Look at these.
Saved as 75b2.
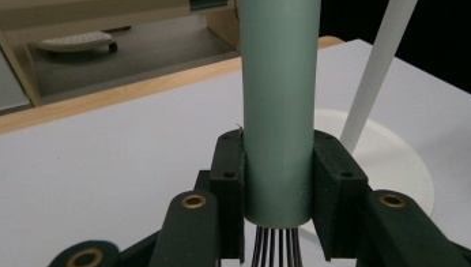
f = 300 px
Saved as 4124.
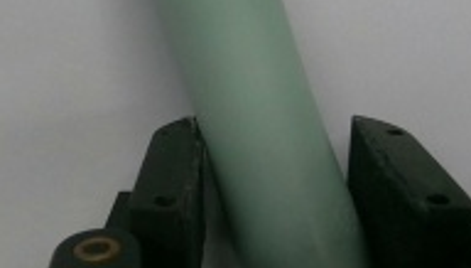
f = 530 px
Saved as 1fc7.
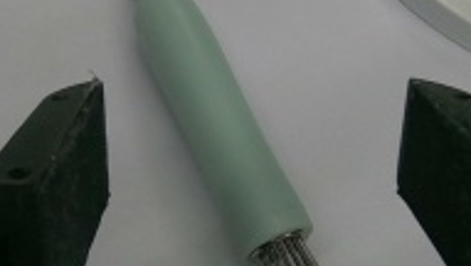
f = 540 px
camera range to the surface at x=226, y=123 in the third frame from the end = 40 cm
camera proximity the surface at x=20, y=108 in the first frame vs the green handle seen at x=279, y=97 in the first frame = the green handle seen at x=279, y=97 in the first frame
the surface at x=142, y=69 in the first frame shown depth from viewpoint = 163 cm
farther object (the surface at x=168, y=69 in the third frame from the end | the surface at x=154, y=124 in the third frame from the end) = the surface at x=168, y=69 in the third frame from the end
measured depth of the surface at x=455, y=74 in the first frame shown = 104 cm
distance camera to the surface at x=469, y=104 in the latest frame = 9 cm
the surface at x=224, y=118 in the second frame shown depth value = 8 cm
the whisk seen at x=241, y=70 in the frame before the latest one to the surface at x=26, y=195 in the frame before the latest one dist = 6 cm
